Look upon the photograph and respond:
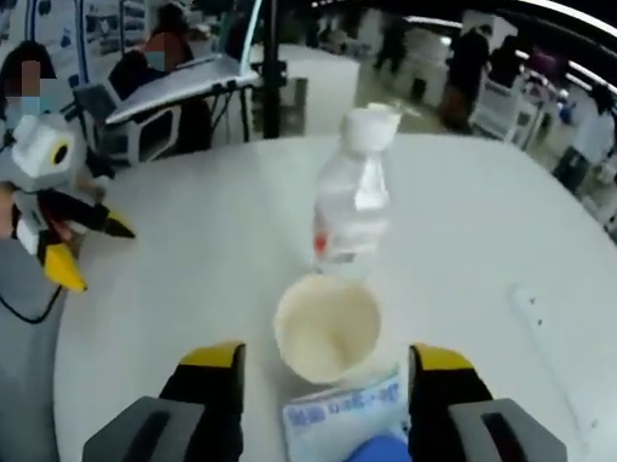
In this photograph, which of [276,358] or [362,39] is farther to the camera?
[362,39]

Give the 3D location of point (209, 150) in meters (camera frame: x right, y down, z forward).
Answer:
(-0.199, -0.161, 0.470)

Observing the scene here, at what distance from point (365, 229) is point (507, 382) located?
227mm

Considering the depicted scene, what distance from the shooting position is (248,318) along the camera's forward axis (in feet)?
0.76

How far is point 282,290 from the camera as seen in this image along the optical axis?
0.26m

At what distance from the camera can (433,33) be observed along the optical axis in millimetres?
3047

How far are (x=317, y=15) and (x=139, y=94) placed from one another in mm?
3963

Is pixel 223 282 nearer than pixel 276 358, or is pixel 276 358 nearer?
pixel 276 358

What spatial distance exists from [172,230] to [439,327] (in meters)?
0.34

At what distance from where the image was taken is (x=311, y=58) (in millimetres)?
1583

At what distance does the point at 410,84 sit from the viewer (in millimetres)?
3737

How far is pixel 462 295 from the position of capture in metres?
0.25

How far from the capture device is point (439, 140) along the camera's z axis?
569mm

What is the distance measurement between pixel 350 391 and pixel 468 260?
23.4cm

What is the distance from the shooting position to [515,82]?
5.616ft

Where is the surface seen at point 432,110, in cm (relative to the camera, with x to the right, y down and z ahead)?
(175.4, -174.5, 307.8)

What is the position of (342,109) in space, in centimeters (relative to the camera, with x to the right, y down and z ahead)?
(25.1, -92.1, 177.3)

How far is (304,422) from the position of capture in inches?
6.19

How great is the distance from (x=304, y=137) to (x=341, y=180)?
1.278 feet

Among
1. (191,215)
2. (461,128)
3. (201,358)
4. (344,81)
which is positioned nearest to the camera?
(201,358)

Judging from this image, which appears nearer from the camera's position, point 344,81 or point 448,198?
point 448,198

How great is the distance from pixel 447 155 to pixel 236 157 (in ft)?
1.49

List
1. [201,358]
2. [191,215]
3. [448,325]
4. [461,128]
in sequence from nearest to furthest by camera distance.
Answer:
[201,358]
[448,325]
[191,215]
[461,128]
